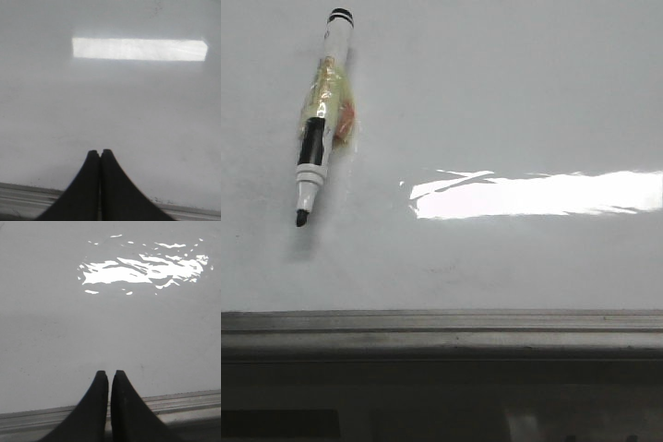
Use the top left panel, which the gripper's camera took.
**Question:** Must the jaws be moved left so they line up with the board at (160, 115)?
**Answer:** No

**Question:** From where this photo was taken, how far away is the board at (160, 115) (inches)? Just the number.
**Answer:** 6.4

